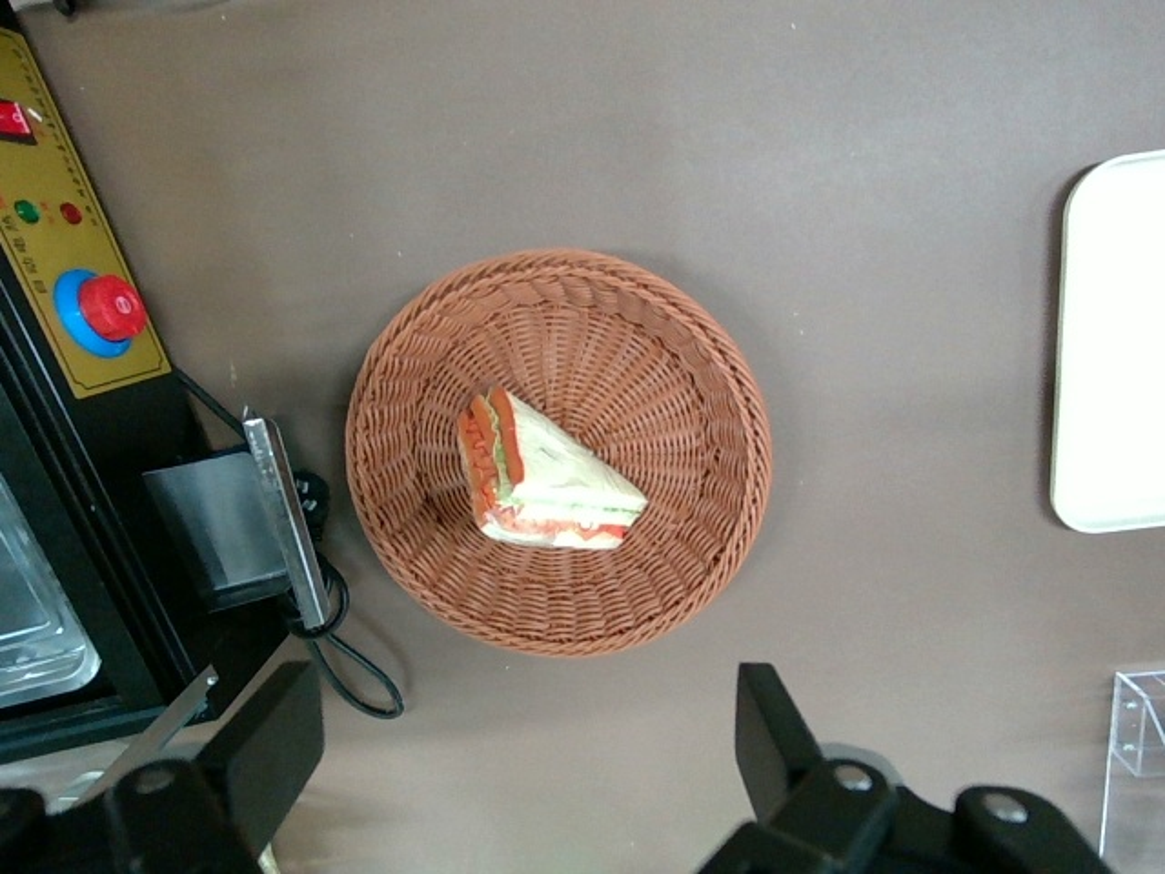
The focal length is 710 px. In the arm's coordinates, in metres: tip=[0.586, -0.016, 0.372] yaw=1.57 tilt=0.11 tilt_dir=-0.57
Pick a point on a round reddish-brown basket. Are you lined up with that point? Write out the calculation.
Round reddish-brown basket: at (596, 341)
Spot straight below the gripper: (596, 391)
Offset right in the image ≈ -0.001 m
Offset up in the image ≈ 0.035 m
Image right, in the arm's axes = (cos(yaw), sin(yaw)) = (cos(1.57), sin(1.57)) = (0.001, 1.000)
Image up, in the arm's axes = (-sin(yaw), cos(yaw)) = (-1.000, 0.001)
Move = offset right * image right + offset up * image up = -0.001 * (0.001, 1.000) + 0.035 * (-1.000, 0.001) = (-0.035, -0.001) m
Goal = tip + move = (0.586, -0.016) + (-0.035, -0.001) = (0.551, -0.017) m
Length of the move = sqrt((-0.035)^2 + (-0.001)^2) = 0.035 m
Lined up (within 0.02 m)? 0.035 >= 0.02, so no
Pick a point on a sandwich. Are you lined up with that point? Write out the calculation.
Sandwich: at (539, 487)
Spot straight below the gripper: (596, 391)
Offset right in the image ≈ -0.030 m
Offset up in the image ≈ -0.038 m
Image right, in the arm's axes = (cos(yaw), sin(yaw)) = (cos(1.57), sin(1.57)) = (0.001, 1.000)
Image up, in the arm's axes = (-sin(yaw), cos(yaw)) = (-1.000, 0.001)
Move = offset right * image right + offset up * image up = -0.030 * (0.001, 1.000) + (-0.038) * (-1.000, 0.001) = (0.038, -0.030) m
Goal = tip + move = (0.586, -0.016) + (0.038, -0.030) = (0.624, -0.046) m
Length of the move = sqrt(0.038^2 + (-0.030)^2) = 0.048 m
Lined up (within 0.02 m)? 0.048 >= 0.02, so no
